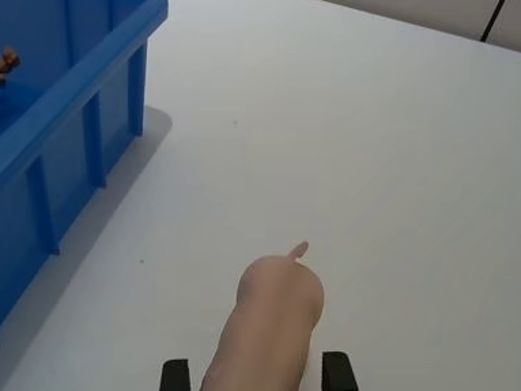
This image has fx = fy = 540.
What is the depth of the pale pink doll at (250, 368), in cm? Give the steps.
Actual span ≈ 2.8 cm
Opposite edges: (212, 358), (300, 383)
Span in pixels = √((300 − 212)² + (383 − 358)²) = 91 px
Depth = focal length × actual span / span in pixels = 540 × 2.8 / 91 = 16.6 cm
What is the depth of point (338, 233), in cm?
26.6
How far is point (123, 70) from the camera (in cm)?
24.4
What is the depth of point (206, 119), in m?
0.317
